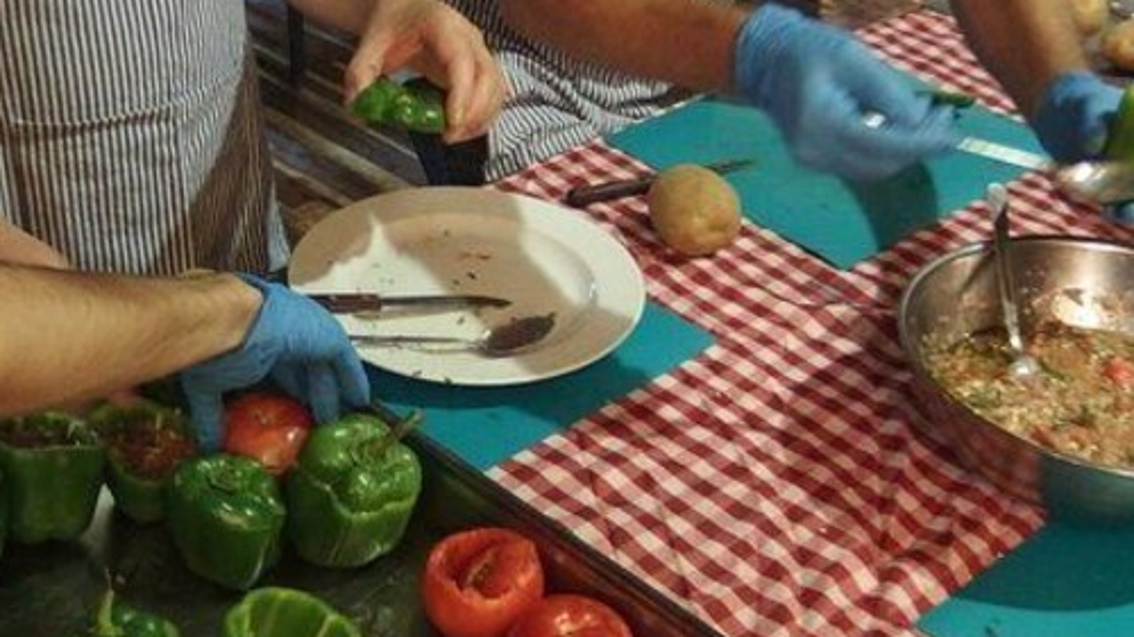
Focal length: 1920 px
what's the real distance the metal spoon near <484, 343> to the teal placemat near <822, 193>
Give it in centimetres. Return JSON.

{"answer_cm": 36.8}

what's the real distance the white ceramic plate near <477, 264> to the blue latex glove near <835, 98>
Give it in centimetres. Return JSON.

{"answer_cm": 28.6}

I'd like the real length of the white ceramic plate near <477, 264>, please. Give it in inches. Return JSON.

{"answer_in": 10.5}

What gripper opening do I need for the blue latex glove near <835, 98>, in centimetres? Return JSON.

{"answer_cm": 9.5}

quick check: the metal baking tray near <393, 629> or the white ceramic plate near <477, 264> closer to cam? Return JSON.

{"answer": "metal baking tray"}

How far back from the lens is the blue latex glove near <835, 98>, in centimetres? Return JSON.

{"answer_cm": 137.2}

